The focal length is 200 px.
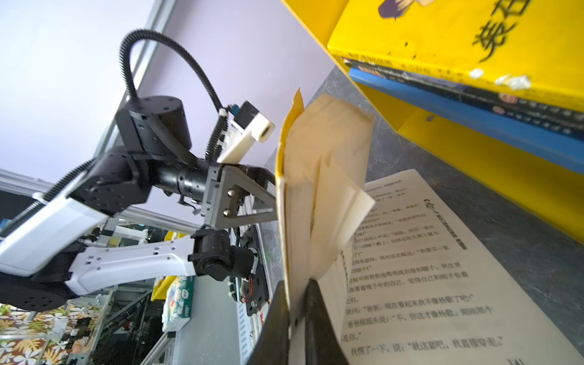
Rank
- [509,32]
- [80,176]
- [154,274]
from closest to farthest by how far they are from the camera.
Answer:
1. [509,32]
2. [80,176]
3. [154,274]

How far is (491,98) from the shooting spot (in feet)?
0.372

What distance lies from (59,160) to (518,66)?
0.851m

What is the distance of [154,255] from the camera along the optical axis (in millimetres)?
392

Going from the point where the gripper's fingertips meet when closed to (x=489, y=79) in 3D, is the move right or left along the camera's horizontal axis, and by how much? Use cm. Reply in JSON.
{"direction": "right", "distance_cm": 9.4}

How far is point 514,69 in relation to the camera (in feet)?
0.294

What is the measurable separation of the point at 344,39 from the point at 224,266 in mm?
416

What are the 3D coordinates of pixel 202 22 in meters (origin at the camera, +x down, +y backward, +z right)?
(-0.334, -0.475, -0.216)

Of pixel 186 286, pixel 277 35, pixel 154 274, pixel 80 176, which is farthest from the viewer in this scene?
pixel 186 286

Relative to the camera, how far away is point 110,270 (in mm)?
362

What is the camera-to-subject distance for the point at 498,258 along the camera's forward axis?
201 mm

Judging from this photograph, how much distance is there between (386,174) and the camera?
327 mm

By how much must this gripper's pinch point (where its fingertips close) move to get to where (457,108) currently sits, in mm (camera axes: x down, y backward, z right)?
(-94, -45, 112)

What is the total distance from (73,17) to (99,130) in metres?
0.229

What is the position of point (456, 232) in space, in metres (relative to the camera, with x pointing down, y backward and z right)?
(0.061, -0.234, 0.184)

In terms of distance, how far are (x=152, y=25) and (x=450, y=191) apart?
625 millimetres

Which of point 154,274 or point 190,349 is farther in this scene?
point 190,349

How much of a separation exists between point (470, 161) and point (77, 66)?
75.1 centimetres

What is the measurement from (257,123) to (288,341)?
0.233 m

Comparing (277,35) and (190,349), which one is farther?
(190,349)

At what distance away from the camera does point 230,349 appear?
1.501ft

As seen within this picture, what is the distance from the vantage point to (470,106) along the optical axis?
0.133 m

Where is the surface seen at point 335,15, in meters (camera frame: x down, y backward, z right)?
(-0.158, -0.214, 0.042)

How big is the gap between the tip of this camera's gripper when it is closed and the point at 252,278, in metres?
0.429

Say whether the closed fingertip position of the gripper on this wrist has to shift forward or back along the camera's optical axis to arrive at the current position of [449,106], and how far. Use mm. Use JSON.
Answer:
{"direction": "forward", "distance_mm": 50}

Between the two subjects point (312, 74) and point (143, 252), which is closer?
point (143, 252)

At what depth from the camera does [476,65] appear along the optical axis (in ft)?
0.334
